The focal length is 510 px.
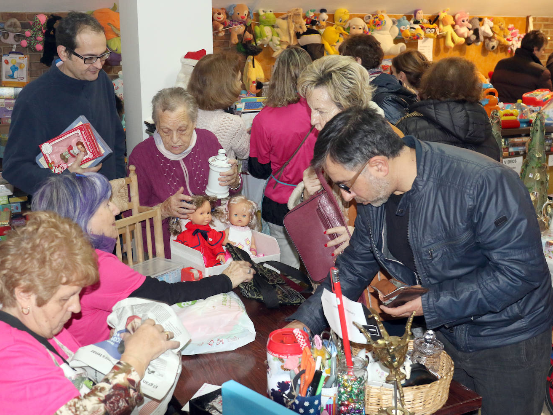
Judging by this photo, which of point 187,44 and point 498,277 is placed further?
point 187,44

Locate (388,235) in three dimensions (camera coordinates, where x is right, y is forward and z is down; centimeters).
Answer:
(40, 183, 10)

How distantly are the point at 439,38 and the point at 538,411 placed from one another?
24.0ft

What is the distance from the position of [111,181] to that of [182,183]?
1.35ft

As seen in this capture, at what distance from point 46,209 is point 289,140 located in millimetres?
1564

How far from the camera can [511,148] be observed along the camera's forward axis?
4848mm

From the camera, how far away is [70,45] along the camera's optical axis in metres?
2.65

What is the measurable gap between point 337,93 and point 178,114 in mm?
907

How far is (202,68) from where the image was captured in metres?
3.07

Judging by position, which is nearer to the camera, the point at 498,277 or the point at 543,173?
the point at 498,277

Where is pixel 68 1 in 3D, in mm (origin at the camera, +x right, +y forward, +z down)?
(-2106, 5187, -2084)

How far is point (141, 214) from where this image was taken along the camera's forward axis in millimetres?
2453

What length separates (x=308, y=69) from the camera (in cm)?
233

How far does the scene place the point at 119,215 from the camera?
3.22m

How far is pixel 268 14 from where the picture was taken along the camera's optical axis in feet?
20.0

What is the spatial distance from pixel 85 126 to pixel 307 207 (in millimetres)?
1275

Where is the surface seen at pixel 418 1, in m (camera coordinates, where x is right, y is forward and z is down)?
(2.05, 7.39, -2.96)

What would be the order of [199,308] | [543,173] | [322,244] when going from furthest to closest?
[543,173] > [322,244] > [199,308]

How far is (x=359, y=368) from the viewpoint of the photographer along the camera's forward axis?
1320 mm

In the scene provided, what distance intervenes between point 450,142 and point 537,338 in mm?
1617

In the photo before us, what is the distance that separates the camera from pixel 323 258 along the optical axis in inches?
91.2

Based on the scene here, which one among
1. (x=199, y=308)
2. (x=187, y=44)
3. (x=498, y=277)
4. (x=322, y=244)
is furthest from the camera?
(x=187, y=44)

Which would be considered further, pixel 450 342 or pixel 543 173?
pixel 543 173
